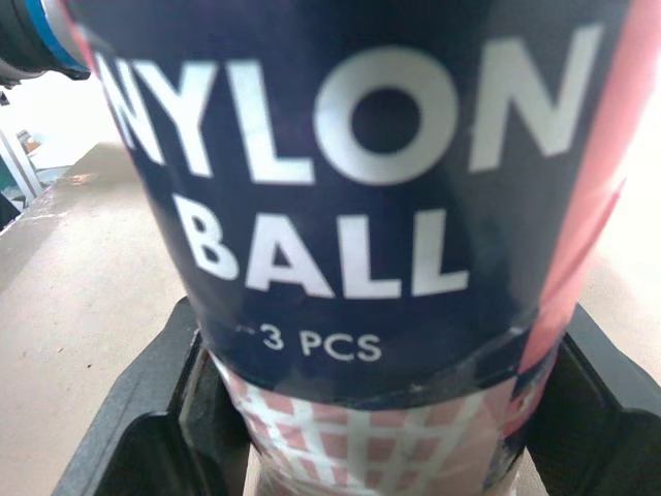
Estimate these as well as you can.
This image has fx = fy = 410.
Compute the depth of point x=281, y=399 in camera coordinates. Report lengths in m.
0.054 m or so.

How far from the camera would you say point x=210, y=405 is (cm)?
6.0 cm, roughly.

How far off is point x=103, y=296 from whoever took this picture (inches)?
Around 5.3 in.

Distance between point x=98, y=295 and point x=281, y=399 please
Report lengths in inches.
Just about 4.2 in.

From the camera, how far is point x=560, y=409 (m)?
About 0.064 m from the camera.

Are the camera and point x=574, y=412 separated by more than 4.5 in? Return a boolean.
False

